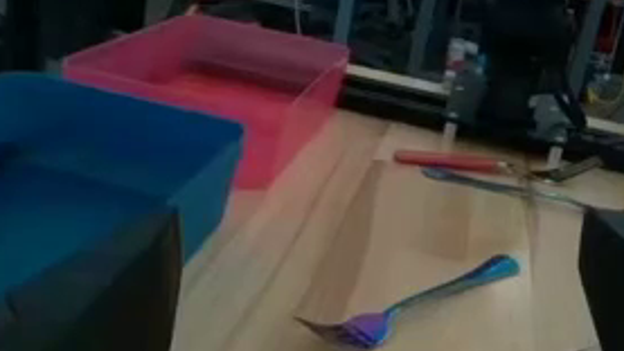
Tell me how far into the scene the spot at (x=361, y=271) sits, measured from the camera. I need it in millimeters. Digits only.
480

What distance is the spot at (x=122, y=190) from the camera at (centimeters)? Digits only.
52.6

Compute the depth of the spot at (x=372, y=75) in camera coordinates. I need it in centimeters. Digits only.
87.5

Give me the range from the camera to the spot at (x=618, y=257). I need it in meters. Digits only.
0.096

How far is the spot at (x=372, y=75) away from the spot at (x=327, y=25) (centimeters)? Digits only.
267.4

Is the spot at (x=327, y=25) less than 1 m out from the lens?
No.

